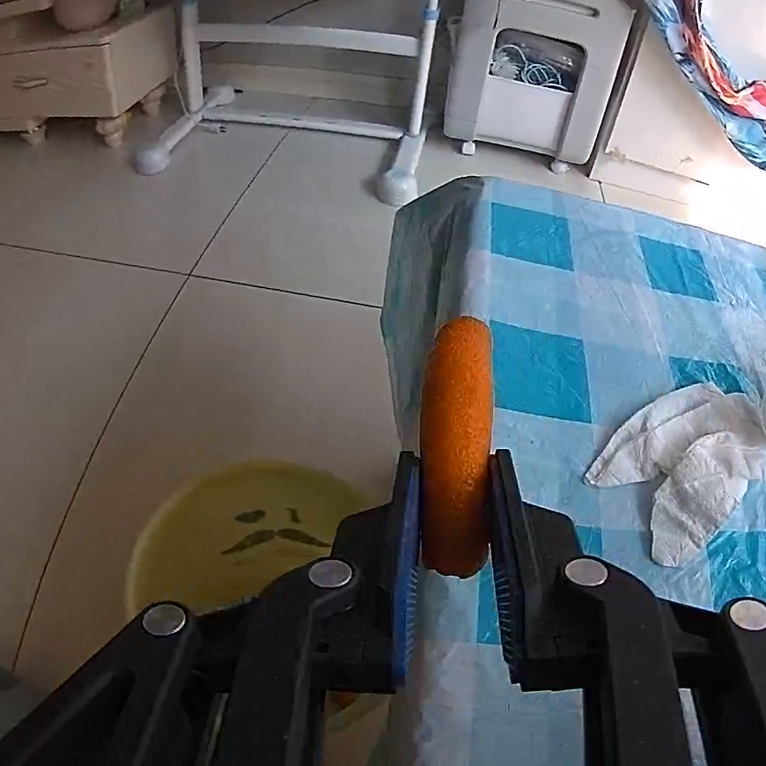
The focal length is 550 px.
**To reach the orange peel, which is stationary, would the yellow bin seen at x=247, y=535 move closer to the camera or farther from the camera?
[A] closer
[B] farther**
[A]

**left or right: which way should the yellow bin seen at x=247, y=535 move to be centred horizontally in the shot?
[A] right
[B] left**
[A]

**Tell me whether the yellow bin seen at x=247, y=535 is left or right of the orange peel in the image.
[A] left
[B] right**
[A]

